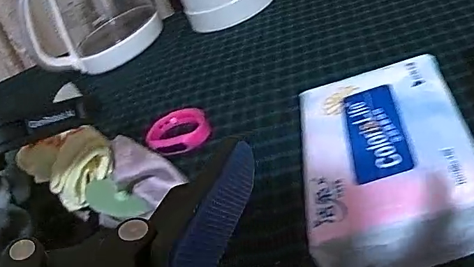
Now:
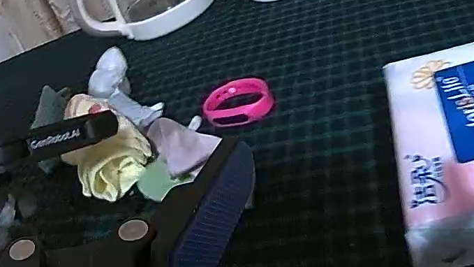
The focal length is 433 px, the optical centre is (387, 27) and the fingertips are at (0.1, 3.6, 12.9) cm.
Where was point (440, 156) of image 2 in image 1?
[341, 178]
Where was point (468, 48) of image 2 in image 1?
[377, 73]
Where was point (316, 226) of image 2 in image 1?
[245, 247]
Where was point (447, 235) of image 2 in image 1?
[351, 252]
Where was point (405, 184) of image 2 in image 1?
[310, 205]
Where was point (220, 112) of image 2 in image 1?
[162, 142]
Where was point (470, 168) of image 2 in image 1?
[367, 189]
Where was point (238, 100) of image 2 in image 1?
[178, 129]
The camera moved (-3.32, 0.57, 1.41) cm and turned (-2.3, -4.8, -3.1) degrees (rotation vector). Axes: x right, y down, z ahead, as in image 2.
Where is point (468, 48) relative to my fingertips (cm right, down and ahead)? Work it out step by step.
In image 1: (377, 73)
Lens distortion: small
Without the rotation = (377, 73) rotated by (2.3, 4.8, 3.1) degrees = (411, 56)
Parallax in x = 411 - 468 = -57 px
Pixels from centre = 411 - 387 = 24 px
Depth = (focal length · move right - pixels from centre · move ahead) / parallax = (433 · (-3.32) - 24 · 1.41) / (-57) = (-1437.56 - 33.84) / (-57) = -1471.4 / (-57) = 25.8 cm
Right of the camera = (x - centre x) · depth / focal length = (468 - 387) · 25.8 / 433 = 4.8 cm
Down from the camera = (y - centre y) · depth / focal length = (48 - 27) · 25.8 / 433 = 1.3 cm
Offset = (right, down, depth) - fingertips = (4.8, 1.3, 25.8) - (0.1, 3.6, 12.9) = (4.7, -2.3, 12.9) cm
Between the fingers? no
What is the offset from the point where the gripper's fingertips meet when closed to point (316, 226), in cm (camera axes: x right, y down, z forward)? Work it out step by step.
In image 1: (245, 247)
Lens distortion: too large to triangulate
Depth ≈ 22.9 cm
Right of the camera ≈ -4.1 cm
Down from the camera ≈ 11.5 cm
Offset = (right, down, depth) - fingertips = (-4.1, 11.5, 22.9) - (0.1, 3.6, 12.9) = (-4.2, 7.9, 10.0) cm
Between the fingers? no
